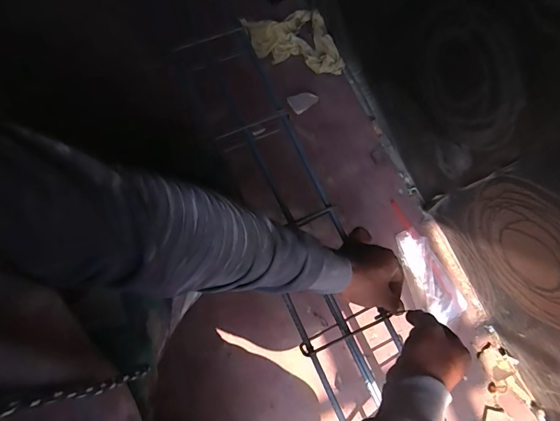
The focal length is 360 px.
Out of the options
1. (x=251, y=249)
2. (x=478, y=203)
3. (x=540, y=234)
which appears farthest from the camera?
(x=478, y=203)

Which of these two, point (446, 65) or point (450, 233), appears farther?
point (450, 233)

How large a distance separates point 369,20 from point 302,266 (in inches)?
22.72

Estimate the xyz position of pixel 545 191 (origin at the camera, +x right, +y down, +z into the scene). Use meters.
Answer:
(0.334, -0.023, 0.450)

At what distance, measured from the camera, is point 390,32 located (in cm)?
66.2

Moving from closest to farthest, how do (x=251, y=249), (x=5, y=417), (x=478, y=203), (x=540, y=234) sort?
(x=5, y=417), (x=251, y=249), (x=540, y=234), (x=478, y=203)

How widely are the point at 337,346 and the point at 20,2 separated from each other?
1.246 metres

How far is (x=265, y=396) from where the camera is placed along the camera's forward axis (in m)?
0.690

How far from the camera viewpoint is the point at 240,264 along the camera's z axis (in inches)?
14.36

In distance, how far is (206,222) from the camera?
1.079ft

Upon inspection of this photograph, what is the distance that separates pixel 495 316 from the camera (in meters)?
0.690

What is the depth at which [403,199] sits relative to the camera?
76.5 cm

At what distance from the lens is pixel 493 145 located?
501mm

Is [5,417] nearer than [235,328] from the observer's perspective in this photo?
Yes

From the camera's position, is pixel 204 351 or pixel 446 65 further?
pixel 204 351

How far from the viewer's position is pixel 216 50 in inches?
26.10

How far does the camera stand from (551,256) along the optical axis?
49.2 centimetres

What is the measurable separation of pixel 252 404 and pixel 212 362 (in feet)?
0.359

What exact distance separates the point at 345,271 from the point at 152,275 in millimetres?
234

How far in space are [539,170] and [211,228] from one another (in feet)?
1.333

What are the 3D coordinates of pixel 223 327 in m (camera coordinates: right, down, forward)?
(-0.113, 0.231, 0.706)

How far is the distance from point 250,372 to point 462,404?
0.420m

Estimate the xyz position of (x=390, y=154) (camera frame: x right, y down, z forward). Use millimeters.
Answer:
(249, -126, 802)
